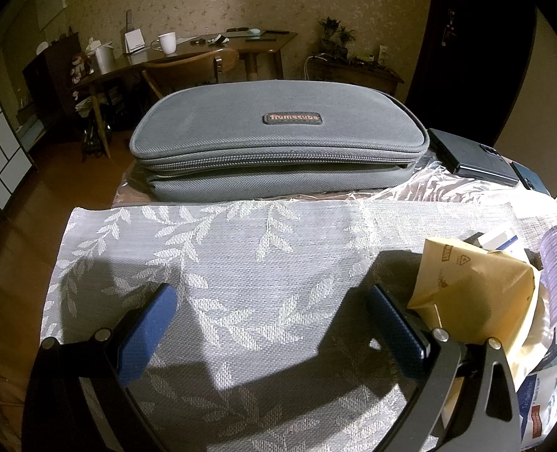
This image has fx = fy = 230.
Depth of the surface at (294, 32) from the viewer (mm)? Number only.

1093

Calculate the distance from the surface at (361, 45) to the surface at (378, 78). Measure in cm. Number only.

28.2

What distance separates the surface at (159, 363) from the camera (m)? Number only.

0.092

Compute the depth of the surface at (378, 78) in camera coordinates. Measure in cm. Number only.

108.2

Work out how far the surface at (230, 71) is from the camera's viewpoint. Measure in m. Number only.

0.903

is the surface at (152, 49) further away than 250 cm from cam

No

